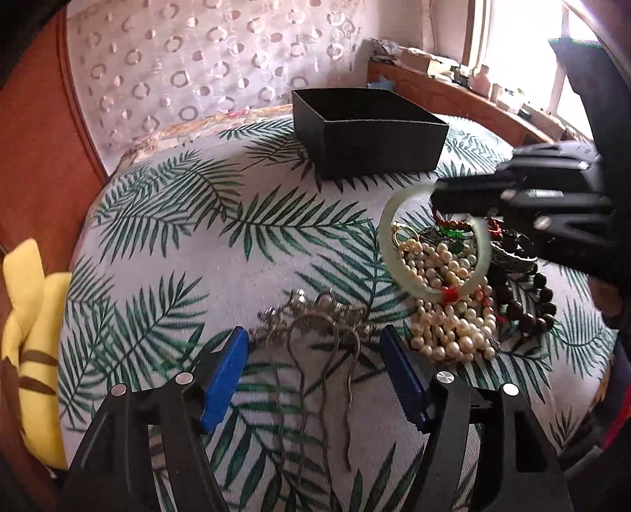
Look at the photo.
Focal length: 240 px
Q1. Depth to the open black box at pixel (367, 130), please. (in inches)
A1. 6.6 in, roughly.

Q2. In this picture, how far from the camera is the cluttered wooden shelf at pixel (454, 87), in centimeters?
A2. Approximately 100.5 cm.

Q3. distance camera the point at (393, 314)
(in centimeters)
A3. Approximately 13.2 cm.

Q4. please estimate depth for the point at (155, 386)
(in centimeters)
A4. It's 10.3 cm away.

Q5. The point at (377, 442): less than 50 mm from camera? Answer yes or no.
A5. No

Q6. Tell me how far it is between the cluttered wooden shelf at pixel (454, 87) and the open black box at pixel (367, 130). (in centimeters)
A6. 155.7 cm

